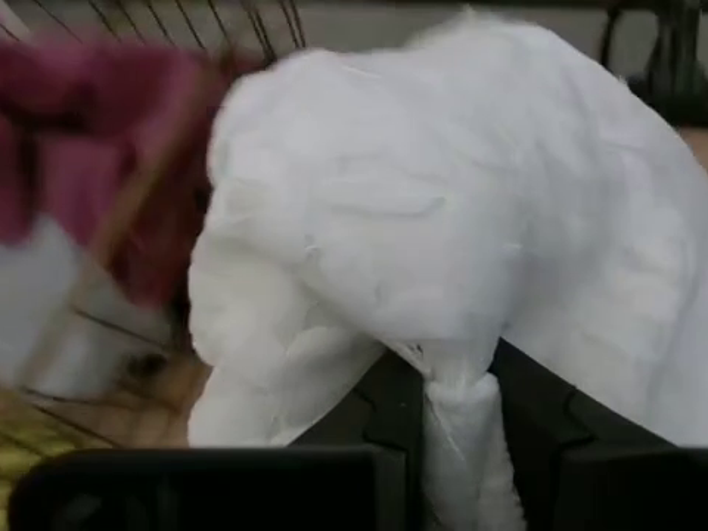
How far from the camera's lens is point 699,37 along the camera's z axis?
0.771ft

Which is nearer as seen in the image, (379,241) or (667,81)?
(379,241)

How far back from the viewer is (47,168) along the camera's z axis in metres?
0.213

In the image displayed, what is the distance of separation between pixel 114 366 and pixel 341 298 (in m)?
0.203

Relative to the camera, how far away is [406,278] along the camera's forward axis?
82 millimetres

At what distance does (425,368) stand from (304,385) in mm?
27

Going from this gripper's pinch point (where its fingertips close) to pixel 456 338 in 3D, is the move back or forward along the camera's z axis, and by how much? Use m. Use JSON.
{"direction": "back", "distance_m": 0.030}

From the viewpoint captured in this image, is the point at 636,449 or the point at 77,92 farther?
the point at 77,92

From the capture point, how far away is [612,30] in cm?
26.5

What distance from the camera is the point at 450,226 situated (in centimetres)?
8.2

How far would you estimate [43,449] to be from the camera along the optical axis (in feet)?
0.878

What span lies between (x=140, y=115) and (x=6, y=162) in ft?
0.226

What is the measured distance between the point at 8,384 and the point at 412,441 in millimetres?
249

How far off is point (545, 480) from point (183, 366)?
0.243m

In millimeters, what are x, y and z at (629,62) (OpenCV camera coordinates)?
(155, -115, 254)

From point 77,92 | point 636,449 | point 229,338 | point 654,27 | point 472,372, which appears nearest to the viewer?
point 636,449

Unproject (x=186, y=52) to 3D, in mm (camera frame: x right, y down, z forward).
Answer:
(-72, -93, 215)

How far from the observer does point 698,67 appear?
23.1 cm

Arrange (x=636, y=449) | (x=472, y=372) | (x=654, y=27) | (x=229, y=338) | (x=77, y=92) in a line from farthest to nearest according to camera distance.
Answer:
(x=654, y=27) > (x=77, y=92) > (x=229, y=338) > (x=472, y=372) > (x=636, y=449)

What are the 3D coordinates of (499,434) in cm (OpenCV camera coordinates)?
(2.4, 2.8, 7.7)

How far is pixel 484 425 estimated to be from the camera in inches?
2.95

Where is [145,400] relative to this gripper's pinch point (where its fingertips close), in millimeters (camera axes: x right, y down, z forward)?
(-134, 55, 163)

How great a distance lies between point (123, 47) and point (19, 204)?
89mm

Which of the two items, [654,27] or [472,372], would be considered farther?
[654,27]

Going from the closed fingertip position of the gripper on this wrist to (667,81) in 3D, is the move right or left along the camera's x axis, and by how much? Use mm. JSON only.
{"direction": "right", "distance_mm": 145}

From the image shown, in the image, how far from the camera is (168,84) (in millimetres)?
207

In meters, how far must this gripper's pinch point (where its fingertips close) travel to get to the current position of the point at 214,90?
0.159
